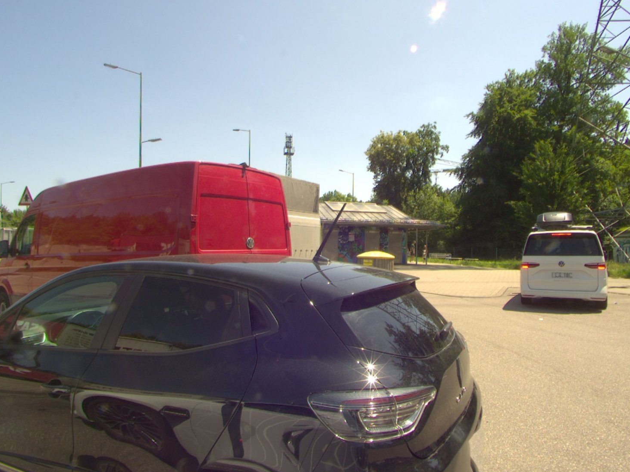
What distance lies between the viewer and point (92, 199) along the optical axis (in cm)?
632

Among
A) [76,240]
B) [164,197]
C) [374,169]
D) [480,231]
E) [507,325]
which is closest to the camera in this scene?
[164,197]

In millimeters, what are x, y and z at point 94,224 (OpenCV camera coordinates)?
(-3192, -164, 6178)

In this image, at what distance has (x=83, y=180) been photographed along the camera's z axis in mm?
6623

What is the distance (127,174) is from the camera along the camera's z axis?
5811 mm

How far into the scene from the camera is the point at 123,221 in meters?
5.70

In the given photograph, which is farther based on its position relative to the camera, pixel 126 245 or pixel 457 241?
pixel 457 241

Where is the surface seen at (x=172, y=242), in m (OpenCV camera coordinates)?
(-1.69, 0.07, 5.05)

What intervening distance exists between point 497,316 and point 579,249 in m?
2.68

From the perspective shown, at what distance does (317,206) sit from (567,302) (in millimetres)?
7391

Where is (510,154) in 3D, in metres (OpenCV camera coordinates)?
(23.04, -9.27, 49.77)

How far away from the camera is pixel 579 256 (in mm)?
9750

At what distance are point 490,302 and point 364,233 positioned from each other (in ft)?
60.7

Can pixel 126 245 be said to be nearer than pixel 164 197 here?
No

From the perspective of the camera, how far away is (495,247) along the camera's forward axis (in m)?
50.9

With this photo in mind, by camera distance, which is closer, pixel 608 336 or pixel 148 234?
pixel 148 234

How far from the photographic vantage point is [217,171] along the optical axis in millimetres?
5242

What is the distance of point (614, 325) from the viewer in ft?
26.5

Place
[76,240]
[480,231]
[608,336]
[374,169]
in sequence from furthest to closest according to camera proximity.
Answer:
1. [374,169]
2. [480,231]
3. [608,336]
4. [76,240]

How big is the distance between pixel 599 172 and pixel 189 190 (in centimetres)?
5493

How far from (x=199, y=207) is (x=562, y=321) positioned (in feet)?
24.4

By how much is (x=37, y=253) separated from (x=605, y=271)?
11541 mm

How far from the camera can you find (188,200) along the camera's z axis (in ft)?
16.4
